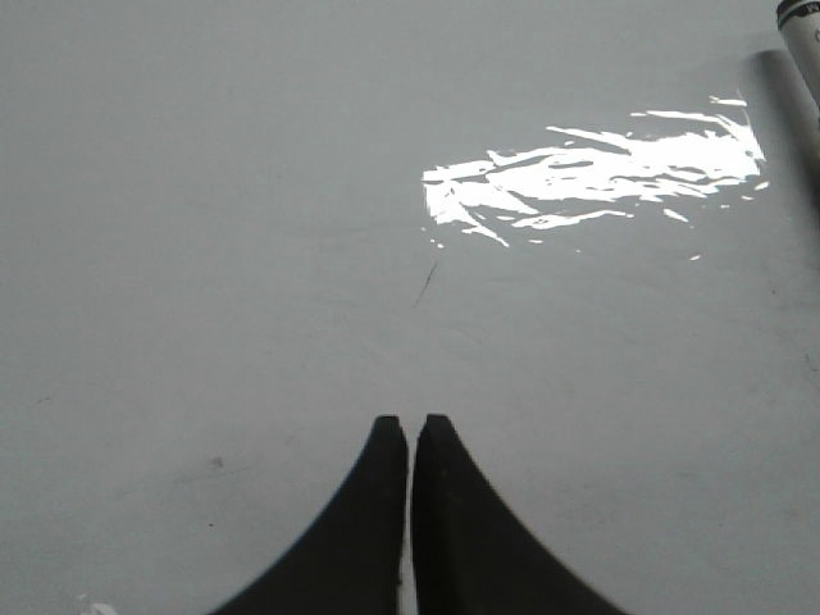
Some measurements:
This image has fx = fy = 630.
How far away from the fingertips is the short thin dark tick at 427,282?
Answer:
Approx. 98 millimetres
